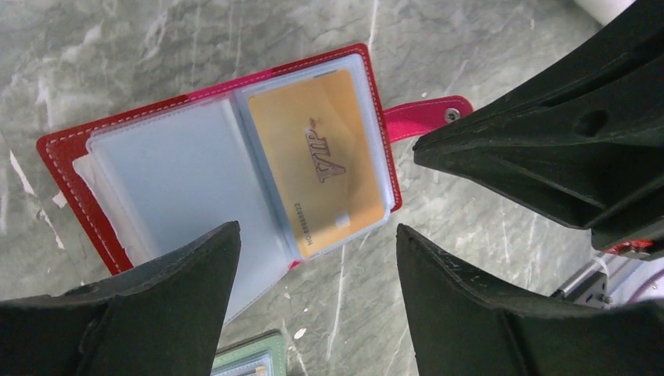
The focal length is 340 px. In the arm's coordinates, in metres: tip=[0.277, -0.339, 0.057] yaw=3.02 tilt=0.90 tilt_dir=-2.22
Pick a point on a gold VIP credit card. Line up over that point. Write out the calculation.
Gold VIP credit card: at (305, 113)
Where the gripper would land: (291, 218)
Error right in the image ≈ 0.007 m
Error up in the image ≈ 0.051 m
Image right, in the arm's axes = (cos(yaw), sin(yaw)) = (cos(3.02), sin(3.02)) = (-0.993, 0.121)
Image up, in the arm's axes = (-sin(yaw), cos(yaw)) = (-0.121, -0.993)
Move = error right * image right + error up * image up = 0.007 * (-0.993, 0.121) + 0.051 * (-0.121, -0.993) = (-0.013, -0.050) m
New position = tip + move = (0.277, -0.339) + (-0.013, -0.050) = (0.264, -0.389) m
Length of the move = sqrt((-0.013)^2 + (-0.050)^2) = 0.052 m
Lined up before moving (within 0.02 m)? 0.052 >= 0.02, so no
